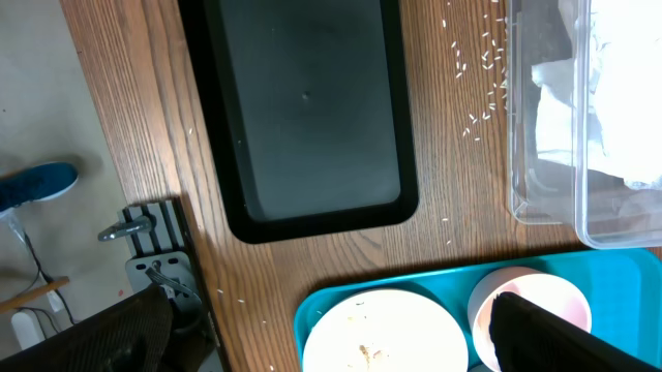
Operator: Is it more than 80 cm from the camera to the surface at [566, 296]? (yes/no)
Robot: No
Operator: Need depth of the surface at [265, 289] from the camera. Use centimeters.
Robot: 38.6 cm, roughly.
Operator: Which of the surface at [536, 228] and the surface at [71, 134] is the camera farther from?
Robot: The surface at [71, 134] is farther.
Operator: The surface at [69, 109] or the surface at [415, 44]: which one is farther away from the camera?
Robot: I think the surface at [69, 109].
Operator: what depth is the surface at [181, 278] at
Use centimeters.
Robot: Around 35.3 cm.
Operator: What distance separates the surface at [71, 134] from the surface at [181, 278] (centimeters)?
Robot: Around 122.0 cm, point to point.
